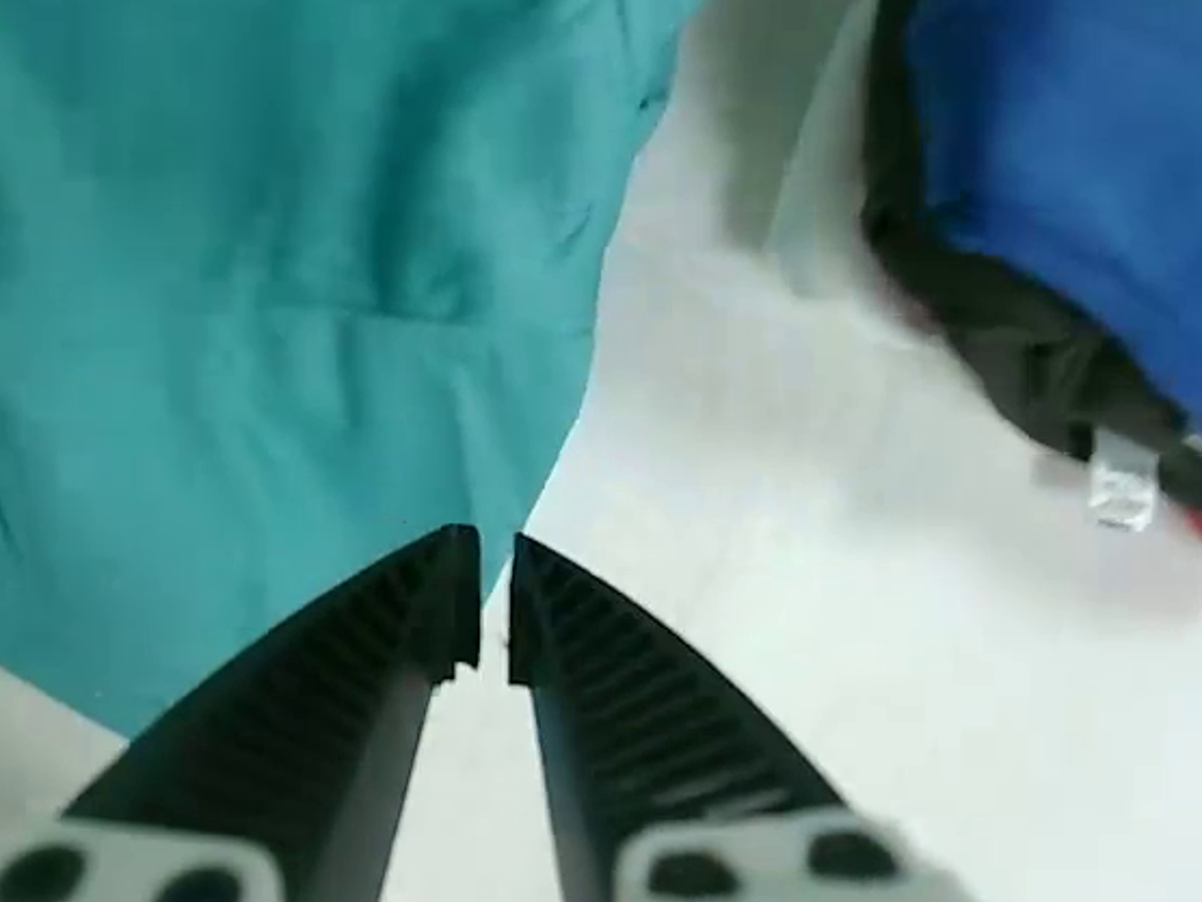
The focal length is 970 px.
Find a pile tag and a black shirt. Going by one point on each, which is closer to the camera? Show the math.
Pile tag: at (1120, 487), depth ≈ 21.1 cm
Black shirt: at (1019, 345), depth ≈ 16.7 cm
Compare the depths: 16.7 < 21.1
Closer: black shirt
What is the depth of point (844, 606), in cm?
23.6
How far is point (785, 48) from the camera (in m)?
0.220
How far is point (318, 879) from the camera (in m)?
0.077
